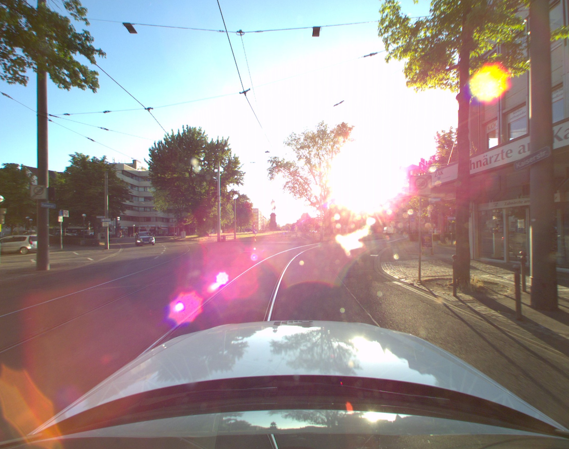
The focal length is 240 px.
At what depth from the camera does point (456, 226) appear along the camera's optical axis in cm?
631

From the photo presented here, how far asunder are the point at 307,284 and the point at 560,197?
8.67 m

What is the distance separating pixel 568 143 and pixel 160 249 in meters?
26.1

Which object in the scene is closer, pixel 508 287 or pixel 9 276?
pixel 508 287

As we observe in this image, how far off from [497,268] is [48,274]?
1694 centimetres

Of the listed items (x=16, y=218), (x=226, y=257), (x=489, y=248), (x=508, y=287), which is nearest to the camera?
(x=508, y=287)

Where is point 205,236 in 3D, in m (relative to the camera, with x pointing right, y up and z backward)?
(-14.76, -2.30, -45.59)

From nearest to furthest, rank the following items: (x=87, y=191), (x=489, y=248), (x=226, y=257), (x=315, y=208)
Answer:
(x=489, y=248)
(x=226, y=257)
(x=87, y=191)
(x=315, y=208)

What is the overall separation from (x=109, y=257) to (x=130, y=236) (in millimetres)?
75344

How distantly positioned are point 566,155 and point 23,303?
1384 centimetres

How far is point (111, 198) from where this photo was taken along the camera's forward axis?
34.4 metres

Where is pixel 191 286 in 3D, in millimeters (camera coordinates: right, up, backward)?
(-2544, -1703, -6650)

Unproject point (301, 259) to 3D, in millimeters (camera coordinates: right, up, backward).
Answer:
(942, -1869, -12875)

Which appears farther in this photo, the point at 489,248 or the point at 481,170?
the point at 489,248

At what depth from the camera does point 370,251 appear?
56.8ft

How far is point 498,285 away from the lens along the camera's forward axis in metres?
6.21

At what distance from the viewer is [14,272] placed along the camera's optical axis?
1010 centimetres

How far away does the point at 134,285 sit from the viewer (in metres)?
6.91

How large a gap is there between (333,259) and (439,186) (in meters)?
5.87

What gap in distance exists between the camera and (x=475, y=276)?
6.37 m

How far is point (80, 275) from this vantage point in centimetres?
909

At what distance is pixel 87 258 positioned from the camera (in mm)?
16495

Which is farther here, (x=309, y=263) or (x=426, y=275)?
(x=309, y=263)
